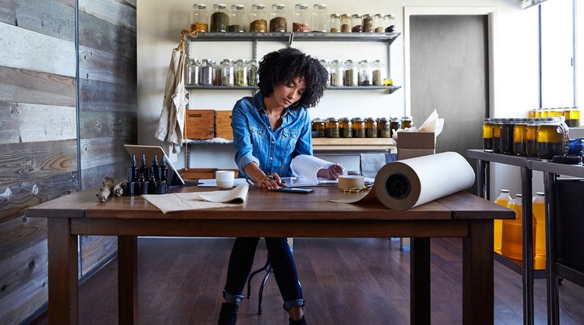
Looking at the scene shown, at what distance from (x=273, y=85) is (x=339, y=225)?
3.47ft

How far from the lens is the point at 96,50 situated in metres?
3.50

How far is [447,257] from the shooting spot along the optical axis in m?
3.73

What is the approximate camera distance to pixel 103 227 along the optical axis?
145cm

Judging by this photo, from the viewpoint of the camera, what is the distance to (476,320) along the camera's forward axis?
1.44 meters

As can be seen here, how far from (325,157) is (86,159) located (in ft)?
7.14

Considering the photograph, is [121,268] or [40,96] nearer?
[121,268]

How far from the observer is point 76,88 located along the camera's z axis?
3.14 metres

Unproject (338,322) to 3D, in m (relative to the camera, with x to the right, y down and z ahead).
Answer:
(0.23, 0.79, 2.53)

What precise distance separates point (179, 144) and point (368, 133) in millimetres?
1602

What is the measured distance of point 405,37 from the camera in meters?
4.78

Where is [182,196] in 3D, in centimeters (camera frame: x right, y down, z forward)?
(-36, 11, 167)

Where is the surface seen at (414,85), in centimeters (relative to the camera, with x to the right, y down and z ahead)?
(117, -74, 492)

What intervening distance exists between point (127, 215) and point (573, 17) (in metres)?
4.21

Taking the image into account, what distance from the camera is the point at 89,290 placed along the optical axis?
3.03 m

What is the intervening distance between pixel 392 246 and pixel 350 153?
0.93m

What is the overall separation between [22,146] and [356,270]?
2.13m

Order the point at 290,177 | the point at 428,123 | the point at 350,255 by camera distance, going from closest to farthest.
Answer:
the point at 428,123 → the point at 290,177 → the point at 350,255

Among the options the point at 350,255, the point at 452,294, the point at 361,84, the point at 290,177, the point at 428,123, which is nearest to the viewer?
the point at 428,123

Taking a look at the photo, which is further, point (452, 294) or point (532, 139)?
point (452, 294)

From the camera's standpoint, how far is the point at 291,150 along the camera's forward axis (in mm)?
2496

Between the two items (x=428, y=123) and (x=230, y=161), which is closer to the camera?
(x=428, y=123)

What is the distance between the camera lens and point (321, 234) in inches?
56.9
